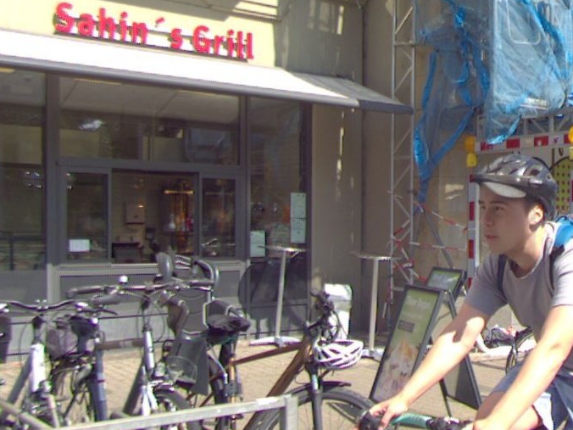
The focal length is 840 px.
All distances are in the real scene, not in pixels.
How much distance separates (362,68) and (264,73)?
182 centimetres

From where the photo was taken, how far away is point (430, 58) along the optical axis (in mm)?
9720

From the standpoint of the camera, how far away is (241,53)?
1011 centimetres

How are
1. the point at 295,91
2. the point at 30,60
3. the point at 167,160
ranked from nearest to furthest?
the point at 30,60, the point at 295,91, the point at 167,160

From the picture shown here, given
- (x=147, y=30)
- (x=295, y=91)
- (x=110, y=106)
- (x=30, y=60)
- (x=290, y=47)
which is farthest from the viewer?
(x=110, y=106)

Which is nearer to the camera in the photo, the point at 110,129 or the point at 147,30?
the point at 147,30

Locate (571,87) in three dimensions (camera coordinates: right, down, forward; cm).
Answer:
(290, -125, 823)

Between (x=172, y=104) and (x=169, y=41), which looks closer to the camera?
(x=169, y=41)

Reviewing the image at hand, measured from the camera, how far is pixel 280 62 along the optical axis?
10.4 metres

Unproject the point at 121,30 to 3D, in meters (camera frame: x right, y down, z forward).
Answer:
(-1.69, -1.88, 9.36)

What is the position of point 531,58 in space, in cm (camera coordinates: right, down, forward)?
(239, -147, 797)

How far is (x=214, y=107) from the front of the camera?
516 inches

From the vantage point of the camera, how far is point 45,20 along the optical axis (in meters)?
9.09

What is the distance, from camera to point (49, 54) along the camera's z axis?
788 centimetres

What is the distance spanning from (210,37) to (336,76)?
1597mm

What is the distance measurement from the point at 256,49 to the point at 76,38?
2134 mm

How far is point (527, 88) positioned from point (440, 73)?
1907 millimetres

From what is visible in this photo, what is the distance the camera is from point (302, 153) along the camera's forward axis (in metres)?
10.8

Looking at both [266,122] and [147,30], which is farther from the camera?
[266,122]

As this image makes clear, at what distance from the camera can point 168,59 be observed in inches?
364

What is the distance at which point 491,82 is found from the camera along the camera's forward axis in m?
7.75

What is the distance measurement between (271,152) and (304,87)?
10.4 feet

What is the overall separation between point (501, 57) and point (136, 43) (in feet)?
13.3
